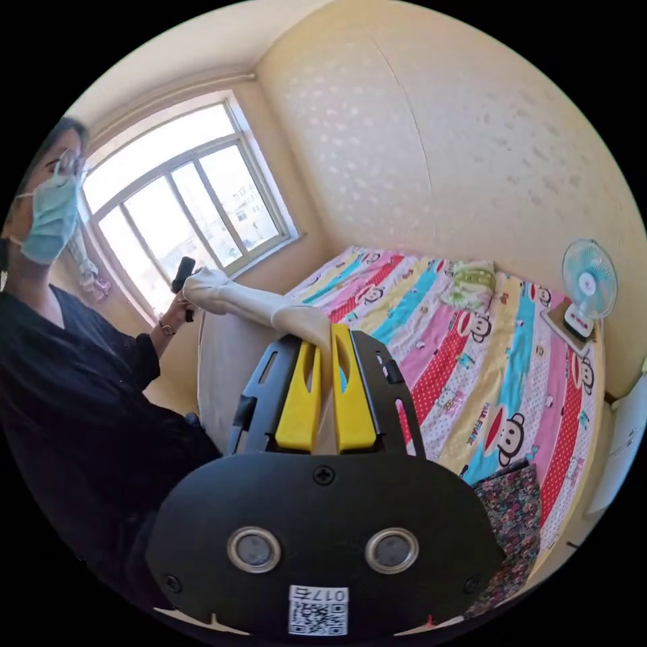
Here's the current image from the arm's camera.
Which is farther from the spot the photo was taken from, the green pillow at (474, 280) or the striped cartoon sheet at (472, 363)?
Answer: green pillow
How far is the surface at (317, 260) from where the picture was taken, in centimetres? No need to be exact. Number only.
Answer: 188
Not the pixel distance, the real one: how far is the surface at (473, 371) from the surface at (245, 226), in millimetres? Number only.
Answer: 1986
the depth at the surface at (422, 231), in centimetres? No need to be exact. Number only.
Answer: 103
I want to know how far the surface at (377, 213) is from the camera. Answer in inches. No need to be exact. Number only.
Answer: 48
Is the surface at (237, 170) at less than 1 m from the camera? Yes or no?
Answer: No
